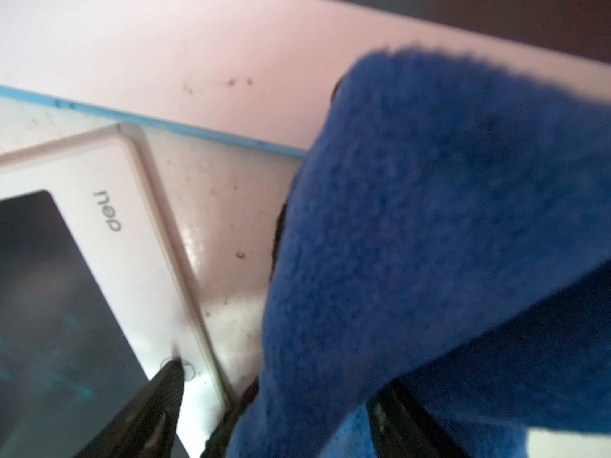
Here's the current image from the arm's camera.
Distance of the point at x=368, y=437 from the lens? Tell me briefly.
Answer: The point at x=368, y=437 appears at a camera distance of 9.7 centimeters.
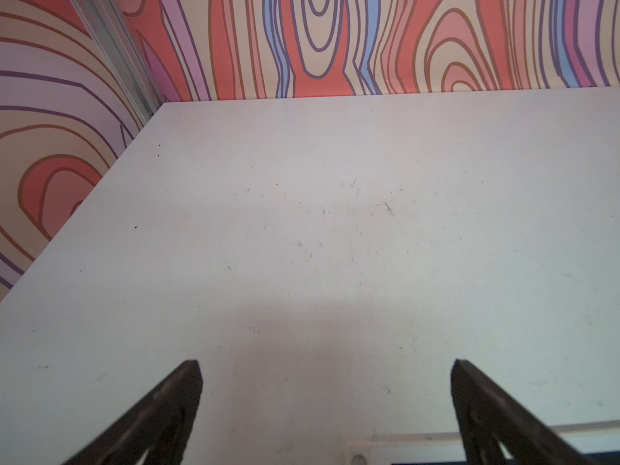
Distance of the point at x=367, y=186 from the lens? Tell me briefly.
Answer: The point at x=367, y=186 appears at a camera distance of 25.7 centimeters.
